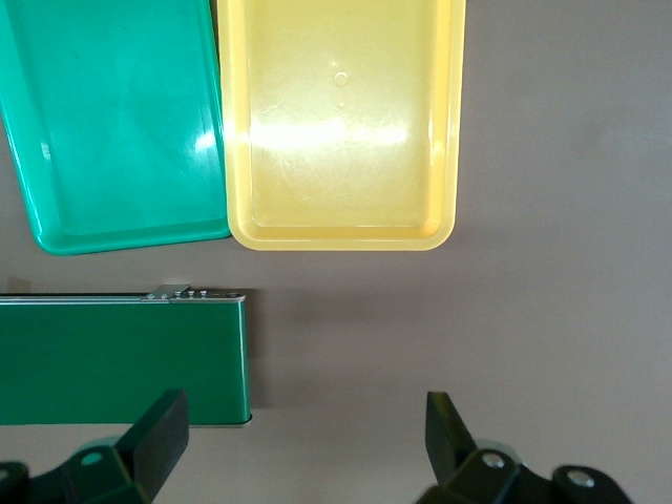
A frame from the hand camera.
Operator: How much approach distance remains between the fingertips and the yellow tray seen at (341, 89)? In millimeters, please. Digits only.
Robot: 333
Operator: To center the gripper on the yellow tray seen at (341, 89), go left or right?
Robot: right
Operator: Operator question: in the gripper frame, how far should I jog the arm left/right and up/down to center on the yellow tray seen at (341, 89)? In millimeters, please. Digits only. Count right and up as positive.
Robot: [17, 213]
